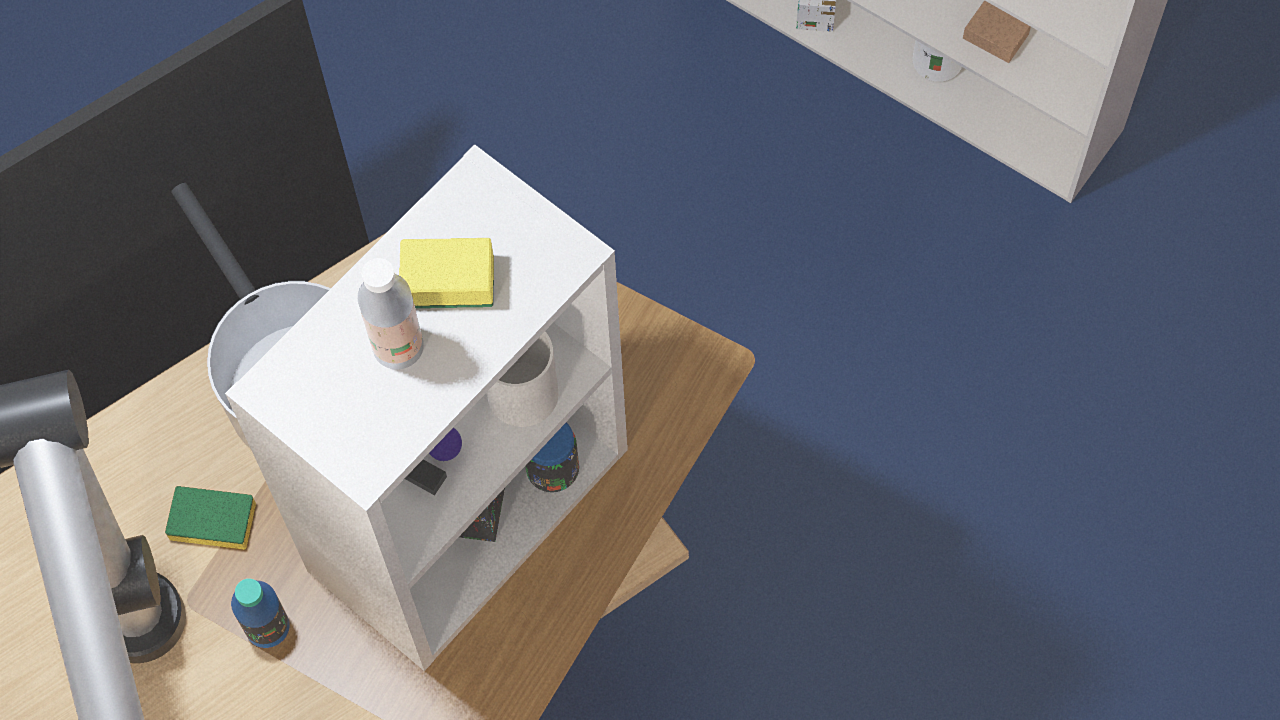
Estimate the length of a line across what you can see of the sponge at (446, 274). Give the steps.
Real span ≈ 6.9 cm
Edge pixels: (446, 238), (447, 307)
Apparent span = √((447 − 446)² + (307 − 238)²) = 69 px
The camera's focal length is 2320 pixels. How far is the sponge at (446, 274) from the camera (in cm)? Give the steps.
Distance = focal length × real span / apparent span = 2320 × 6.9 / 69 = 232.0 cm
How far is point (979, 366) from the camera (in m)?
3.71
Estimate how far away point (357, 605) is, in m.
2.72
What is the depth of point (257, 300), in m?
2.83
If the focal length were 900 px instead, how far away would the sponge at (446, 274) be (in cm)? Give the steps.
Distance = focal length × real span / apparent span = 900 × 6.9 / 69 = 90.0 cm
